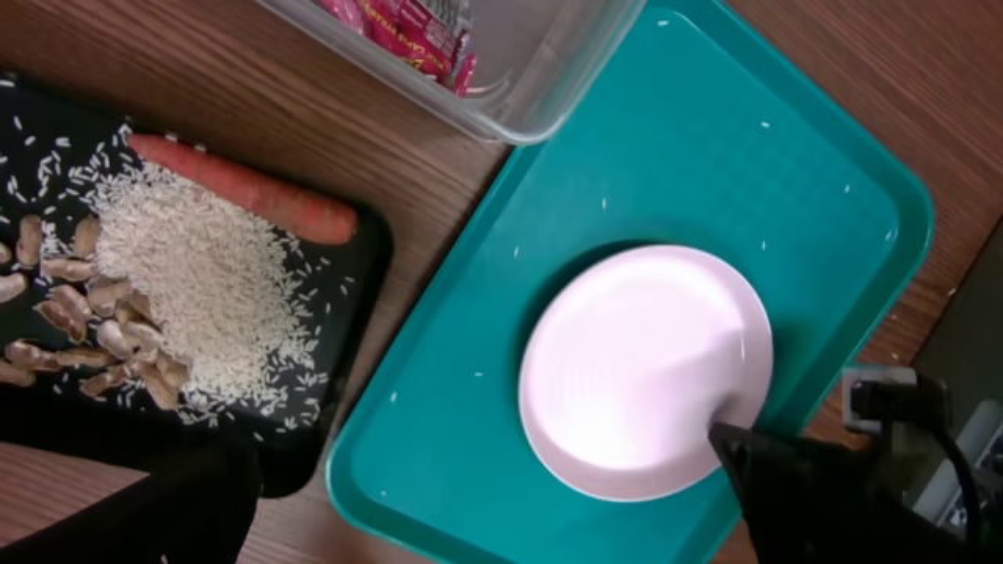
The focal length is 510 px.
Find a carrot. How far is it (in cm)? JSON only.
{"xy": [318, 218], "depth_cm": 28.2}
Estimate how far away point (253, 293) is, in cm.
30.7
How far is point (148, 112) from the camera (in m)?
0.282
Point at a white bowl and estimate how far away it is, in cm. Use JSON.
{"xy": [649, 357], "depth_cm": 36.0}
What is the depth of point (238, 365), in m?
0.314
